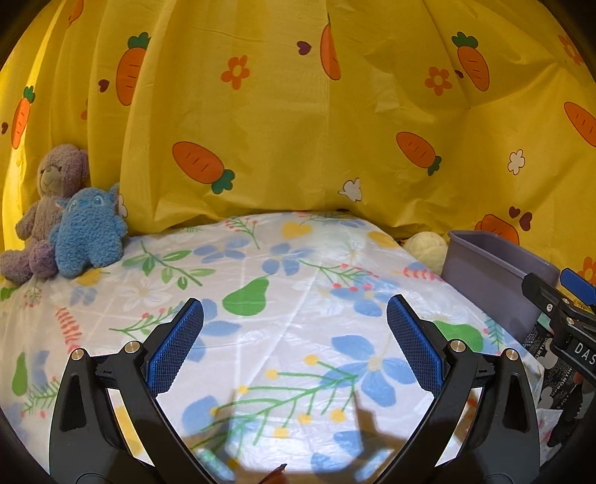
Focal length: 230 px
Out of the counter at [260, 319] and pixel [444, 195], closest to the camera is the counter at [260, 319].
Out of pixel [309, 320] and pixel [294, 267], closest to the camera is pixel [309, 320].
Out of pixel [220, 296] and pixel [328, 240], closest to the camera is pixel [220, 296].
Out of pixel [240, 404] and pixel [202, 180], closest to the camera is pixel [240, 404].
